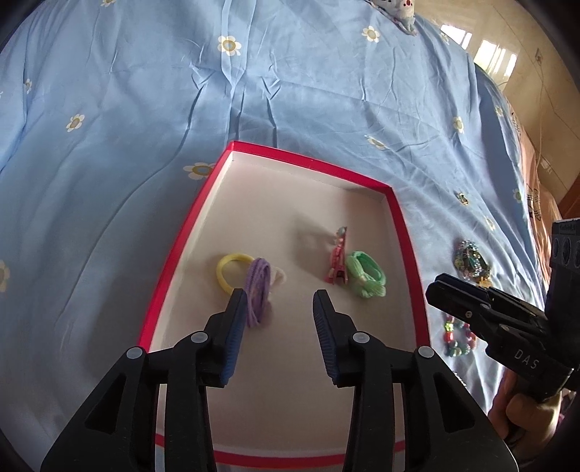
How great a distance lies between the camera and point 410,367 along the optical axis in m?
0.061

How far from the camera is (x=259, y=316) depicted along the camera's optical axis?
0.155 m

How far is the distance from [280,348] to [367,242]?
0.143m

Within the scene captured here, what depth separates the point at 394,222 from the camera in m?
0.239

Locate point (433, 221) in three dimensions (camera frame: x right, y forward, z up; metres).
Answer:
(0.226, 0.273, 0.025)

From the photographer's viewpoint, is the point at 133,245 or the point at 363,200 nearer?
the point at 133,245

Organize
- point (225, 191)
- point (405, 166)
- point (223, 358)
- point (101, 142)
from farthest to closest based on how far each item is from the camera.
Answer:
point (405, 166)
point (101, 142)
point (225, 191)
point (223, 358)

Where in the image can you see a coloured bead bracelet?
(459, 336)

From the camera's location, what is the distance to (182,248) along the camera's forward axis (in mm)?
157

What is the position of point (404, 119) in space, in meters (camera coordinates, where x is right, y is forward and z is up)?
(0.280, 0.392, 0.267)

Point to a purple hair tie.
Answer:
(258,291)

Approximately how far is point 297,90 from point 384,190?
9.95 inches

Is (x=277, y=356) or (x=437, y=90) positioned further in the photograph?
(x=437, y=90)

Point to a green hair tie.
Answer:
(364,274)

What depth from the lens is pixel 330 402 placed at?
12.9 cm

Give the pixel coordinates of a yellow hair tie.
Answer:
(230, 271)

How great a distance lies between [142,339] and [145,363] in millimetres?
57

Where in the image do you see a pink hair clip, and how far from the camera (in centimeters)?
[339, 263], 18.8 centimeters

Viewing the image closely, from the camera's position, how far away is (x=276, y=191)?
240mm

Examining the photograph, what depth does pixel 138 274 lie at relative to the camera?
148 millimetres

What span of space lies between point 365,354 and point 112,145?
14.93 inches

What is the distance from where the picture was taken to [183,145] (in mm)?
276
